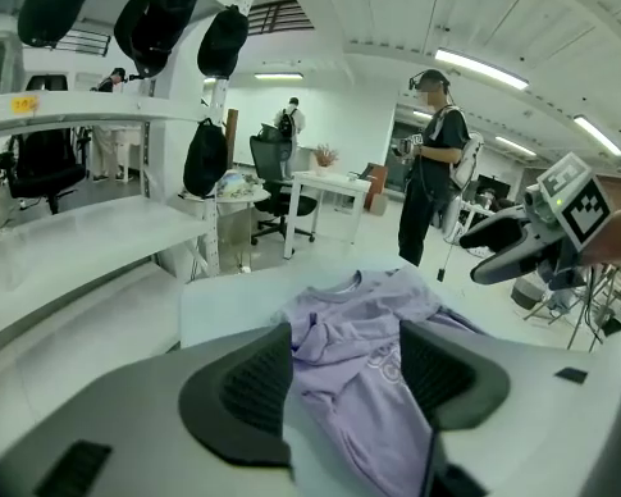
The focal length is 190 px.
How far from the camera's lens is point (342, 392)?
224 mm

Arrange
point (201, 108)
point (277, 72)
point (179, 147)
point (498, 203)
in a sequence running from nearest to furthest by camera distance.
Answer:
1. point (201, 108)
2. point (179, 147)
3. point (498, 203)
4. point (277, 72)

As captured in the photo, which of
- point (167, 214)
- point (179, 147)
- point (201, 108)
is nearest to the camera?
point (201, 108)

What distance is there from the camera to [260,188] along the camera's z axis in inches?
42.56

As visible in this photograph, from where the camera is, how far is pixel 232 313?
331 mm

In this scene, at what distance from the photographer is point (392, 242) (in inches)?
99.21

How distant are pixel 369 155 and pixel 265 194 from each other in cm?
354.2

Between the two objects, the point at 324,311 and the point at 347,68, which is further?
the point at 347,68

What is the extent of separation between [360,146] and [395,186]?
2.108 m

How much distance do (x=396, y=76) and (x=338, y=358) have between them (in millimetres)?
4564

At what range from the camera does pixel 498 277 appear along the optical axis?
0.540ft

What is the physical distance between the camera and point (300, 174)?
1427 millimetres

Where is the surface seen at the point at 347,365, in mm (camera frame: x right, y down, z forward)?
(50, 174, 259)

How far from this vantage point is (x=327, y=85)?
340.7 cm

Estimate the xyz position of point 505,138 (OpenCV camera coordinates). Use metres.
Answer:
(4.581, -2.596, 2.755)

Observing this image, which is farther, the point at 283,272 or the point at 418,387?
the point at 283,272

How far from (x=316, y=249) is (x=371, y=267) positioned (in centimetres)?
148.1

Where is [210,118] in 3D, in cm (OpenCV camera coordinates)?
(-36.1, -43.6, 56.0)

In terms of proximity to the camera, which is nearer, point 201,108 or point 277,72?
point 201,108

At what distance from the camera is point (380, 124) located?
136.19 inches

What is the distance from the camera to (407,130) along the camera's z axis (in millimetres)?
4350

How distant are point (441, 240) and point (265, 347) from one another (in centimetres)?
375.3

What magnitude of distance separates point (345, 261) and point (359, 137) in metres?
4.084
